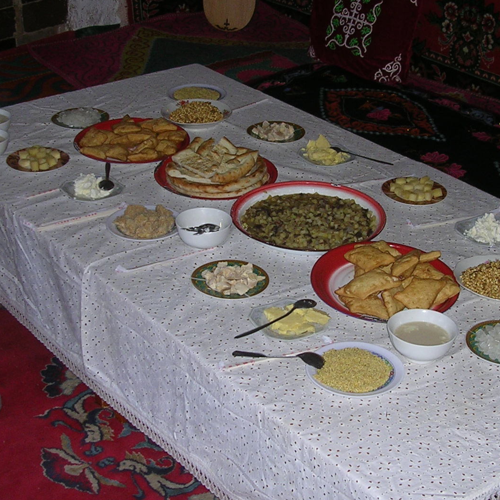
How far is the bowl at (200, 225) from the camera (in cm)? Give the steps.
Opposite edges: (175, 225), (232, 225)
Real span parallel to the image plane ≈ 12.7 cm
Span in pixels = 232 − 175 = 57 px
Focal length ≈ 1070 px
Distance from the camera = focal length × real span ÷ span in pixels = 1070 × 12.7 ÷ 57 = 238.4 cm
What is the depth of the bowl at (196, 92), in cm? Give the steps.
Opposite edges: (168, 93), (225, 92)
Real span parallel to the image plane ≈ 16.9 cm
Span in pixels = √((225 − 168)² + (93 − 92)²) = 57 px
Distance from the camera = focal length × real span ÷ span in pixels = 1070 × 16.9 ÷ 57 = 317.2 cm
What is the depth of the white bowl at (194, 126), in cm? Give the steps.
Opposite edges: (162, 117), (231, 111)
Real span parallel to the image plane ≈ 18.3 cm
Span in pixels = √((231 − 162)² + (117 − 111)²) = 69 px
Distance from the camera = focal length × real span ÷ span in pixels = 1070 × 18.3 ÷ 69 = 283.8 cm
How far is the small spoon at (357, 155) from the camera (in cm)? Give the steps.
Opposite edges: (331, 147), (392, 165)
Real span parallel to the image plane ≈ 16.8 cm
Span in pixels = √((392 − 331)² + (165 − 147)²) = 64 px
Distance from the camera = focal length × real span ÷ span in pixels = 1070 × 16.8 ÷ 64 = 280.9 cm
